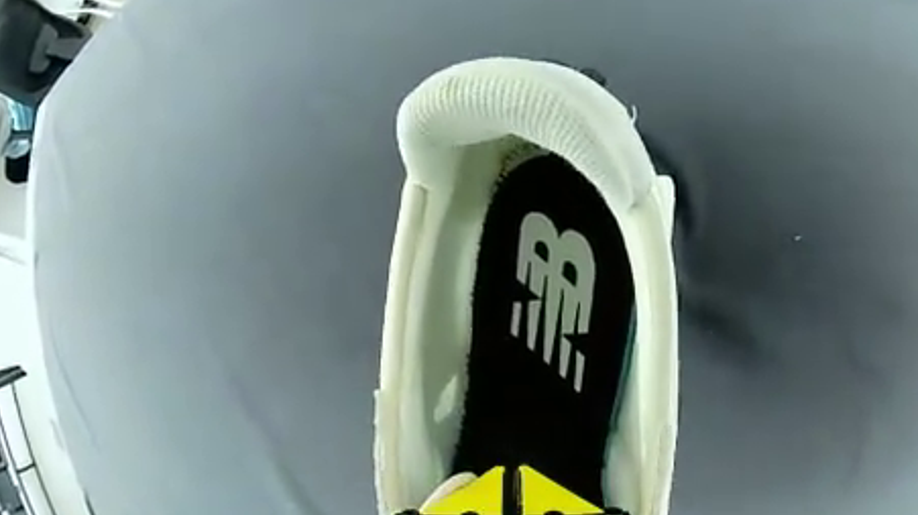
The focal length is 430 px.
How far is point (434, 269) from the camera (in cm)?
12.0
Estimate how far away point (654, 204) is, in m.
0.09
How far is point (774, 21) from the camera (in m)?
0.15
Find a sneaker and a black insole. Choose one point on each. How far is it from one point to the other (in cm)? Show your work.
Sneaker: at (528, 334), depth: about 14.1 cm
Black insole: at (554, 285), depth: about 14.1 cm
Offset across the image: about 1.8 cm
Depth offset = 14.1 - 14.1 = 0.0 cm
Straight-line distance = sqrt(offset across the image^2 + depth offset^2) = sqrt(1.8^2 + 0.0^2) = 1.8 cm
